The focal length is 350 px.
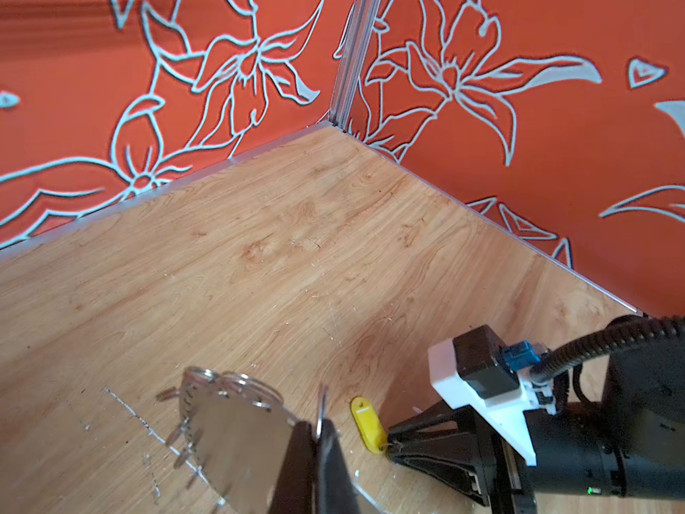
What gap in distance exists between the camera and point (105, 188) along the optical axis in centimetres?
41.9

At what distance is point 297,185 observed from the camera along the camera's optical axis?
0.553m

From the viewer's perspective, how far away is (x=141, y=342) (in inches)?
12.61

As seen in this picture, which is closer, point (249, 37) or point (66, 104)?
point (66, 104)

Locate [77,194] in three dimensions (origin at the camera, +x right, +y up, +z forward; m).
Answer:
(-0.327, 0.072, 0.394)

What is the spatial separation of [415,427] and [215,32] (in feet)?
1.595

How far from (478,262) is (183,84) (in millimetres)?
484

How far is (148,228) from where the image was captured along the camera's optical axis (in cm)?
41.2

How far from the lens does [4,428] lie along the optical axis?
0.248 meters

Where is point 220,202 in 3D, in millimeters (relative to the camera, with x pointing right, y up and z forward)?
(-174, 74, 476)

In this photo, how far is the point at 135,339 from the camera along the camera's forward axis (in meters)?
0.320

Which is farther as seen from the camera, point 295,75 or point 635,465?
point 295,75

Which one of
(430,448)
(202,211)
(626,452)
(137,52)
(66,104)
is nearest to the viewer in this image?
(626,452)

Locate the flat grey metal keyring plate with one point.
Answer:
(233, 440)

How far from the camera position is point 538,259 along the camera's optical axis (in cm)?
59.3

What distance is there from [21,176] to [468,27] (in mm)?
668

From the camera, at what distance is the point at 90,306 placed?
12.90 inches

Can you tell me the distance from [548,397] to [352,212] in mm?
355
